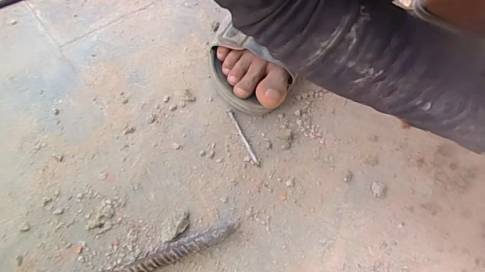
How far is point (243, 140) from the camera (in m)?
0.364
